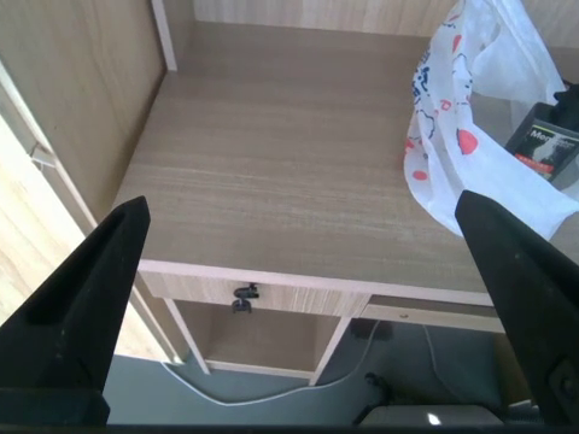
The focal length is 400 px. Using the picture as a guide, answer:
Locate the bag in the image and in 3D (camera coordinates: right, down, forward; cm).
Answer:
(456, 113), at (17.3, -10.7, 42.0)

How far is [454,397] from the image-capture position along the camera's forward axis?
101.1 centimetres

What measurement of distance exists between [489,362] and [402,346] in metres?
0.230

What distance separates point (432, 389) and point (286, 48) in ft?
2.941

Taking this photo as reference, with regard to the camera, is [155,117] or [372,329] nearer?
[155,117]

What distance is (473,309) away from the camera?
1.622 ft

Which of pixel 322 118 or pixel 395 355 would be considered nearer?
pixel 322 118

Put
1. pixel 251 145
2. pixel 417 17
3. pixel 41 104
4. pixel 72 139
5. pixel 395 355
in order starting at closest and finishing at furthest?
1. pixel 41 104
2. pixel 72 139
3. pixel 251 145
4. pixel 417 17
5. pixel 395 355

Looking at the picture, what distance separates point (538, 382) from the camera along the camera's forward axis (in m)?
0.093

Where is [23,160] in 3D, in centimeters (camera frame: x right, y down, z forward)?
(-25.1, -5.3, 34.9)

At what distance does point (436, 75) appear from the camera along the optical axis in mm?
470

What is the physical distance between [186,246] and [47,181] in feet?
0.506

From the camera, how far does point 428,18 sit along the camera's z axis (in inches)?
25.31

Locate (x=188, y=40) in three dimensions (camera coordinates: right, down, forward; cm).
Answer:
(-16.5, -28.7, 62.6)

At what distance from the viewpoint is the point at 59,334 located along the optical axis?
0.243ft

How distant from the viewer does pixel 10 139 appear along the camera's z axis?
12.83 inches

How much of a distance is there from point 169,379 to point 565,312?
104.6cm

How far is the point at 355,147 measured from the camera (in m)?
0.532
